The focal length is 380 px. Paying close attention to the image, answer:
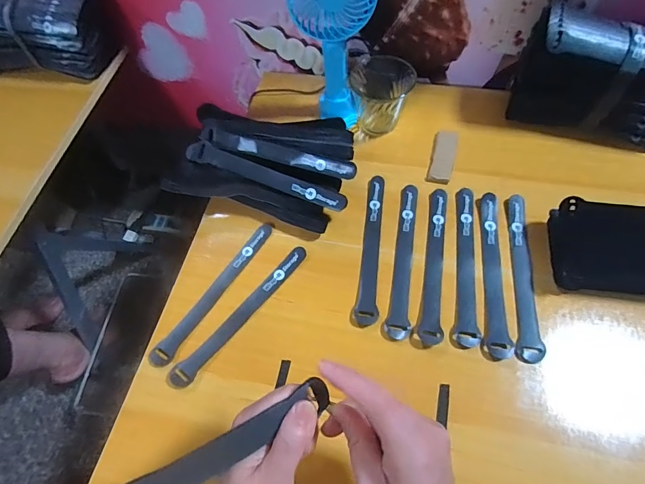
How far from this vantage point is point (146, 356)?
419 millimetres

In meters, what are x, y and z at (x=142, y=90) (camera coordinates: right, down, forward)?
(-0.534, -0.448, 1.115)

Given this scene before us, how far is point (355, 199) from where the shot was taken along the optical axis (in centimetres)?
50.4

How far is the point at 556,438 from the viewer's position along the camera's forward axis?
0.357m

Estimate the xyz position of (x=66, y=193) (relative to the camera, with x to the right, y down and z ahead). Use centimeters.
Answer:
(-73.5, -14.0, 108.3)

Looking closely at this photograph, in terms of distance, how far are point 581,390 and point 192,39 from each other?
77.8cm

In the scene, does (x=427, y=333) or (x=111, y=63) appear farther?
(x=111, y=63)

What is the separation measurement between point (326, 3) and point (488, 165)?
299 mm

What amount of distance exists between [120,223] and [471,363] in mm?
1112

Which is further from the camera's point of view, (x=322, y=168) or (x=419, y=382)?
(x=322, y=168)

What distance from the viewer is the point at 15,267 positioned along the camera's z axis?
3.621 ft

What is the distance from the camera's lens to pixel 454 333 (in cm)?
40.5

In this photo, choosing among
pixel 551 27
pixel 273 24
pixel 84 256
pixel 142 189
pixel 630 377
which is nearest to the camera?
pixel 630 377

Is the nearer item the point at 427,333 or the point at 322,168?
the point at 427,333

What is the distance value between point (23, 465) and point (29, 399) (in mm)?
146

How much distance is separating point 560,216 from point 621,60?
229mm

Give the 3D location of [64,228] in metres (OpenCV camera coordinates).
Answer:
(-0.765, -0.041, 1.117)

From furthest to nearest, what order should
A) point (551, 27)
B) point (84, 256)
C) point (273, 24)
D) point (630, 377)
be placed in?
point (84, 256), point (273, 24), point (551, 27), point (630, 377)

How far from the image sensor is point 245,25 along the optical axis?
24.63 inches

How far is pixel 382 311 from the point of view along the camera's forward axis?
0.416m

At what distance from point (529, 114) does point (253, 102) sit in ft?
1.404

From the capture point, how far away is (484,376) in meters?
0.385

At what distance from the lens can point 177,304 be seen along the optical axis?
446mm
